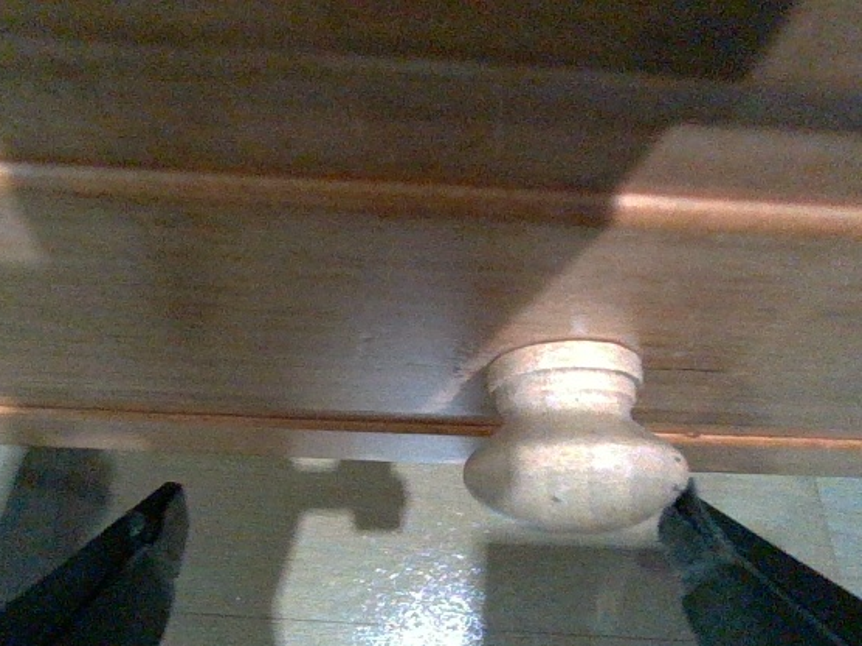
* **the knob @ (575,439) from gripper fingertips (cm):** 3.1
